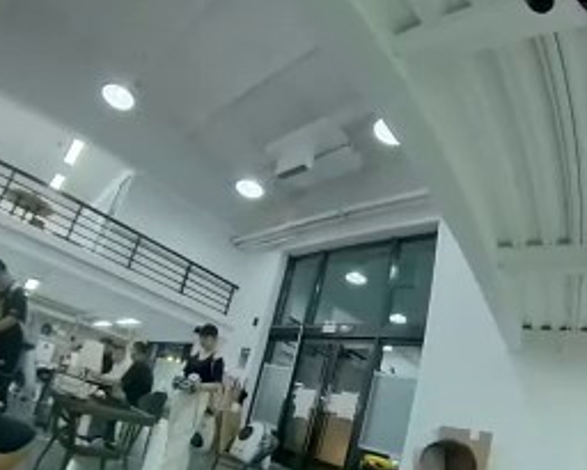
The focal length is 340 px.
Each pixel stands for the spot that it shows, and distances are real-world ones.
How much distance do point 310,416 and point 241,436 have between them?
119.32 inches

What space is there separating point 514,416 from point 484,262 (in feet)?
7.835

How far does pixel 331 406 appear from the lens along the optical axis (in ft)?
17.482

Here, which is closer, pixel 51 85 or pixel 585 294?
pixel 585 294

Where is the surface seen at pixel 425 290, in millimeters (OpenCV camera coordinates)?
(2200, 828, 5639)

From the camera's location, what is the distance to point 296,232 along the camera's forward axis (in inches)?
296.85

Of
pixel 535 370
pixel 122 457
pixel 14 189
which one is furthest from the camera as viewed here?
pixel 14 189

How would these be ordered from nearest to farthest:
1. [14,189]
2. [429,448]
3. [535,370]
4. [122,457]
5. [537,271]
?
[429,448], [122,457], [537,271], [535,370], [14,189]

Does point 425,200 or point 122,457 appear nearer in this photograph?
point 122,457

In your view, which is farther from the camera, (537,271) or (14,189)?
(14,189)

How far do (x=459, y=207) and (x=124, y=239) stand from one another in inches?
248.31

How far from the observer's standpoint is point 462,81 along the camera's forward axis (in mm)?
1770

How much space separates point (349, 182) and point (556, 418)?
17.239 feet

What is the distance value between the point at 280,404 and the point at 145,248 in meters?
4.205

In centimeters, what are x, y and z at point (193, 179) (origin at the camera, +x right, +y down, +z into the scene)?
(-212.2, -125.2, 764.0)

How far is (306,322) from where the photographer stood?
668.6cm

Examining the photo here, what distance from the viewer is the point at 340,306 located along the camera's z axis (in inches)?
255.51

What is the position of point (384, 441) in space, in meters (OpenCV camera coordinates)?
(1.448, 3.001, 4.499)

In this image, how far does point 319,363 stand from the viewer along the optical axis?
5.987 metres

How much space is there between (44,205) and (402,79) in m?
6.502

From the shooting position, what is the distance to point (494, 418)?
11.734ft

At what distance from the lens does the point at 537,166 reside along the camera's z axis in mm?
2015

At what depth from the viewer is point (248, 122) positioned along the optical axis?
6.683 meters
